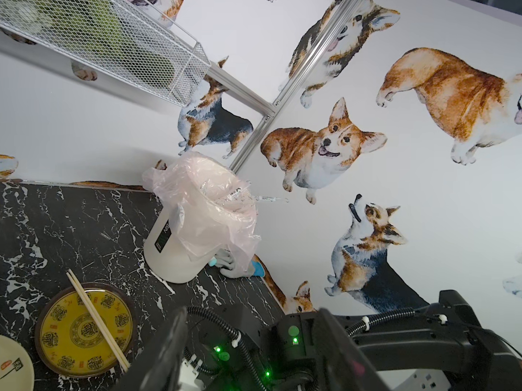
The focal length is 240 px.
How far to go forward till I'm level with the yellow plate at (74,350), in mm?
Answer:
Around 164 mm.
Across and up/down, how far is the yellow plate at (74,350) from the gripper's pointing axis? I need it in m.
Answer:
0.273 m left, 0.295 m down.
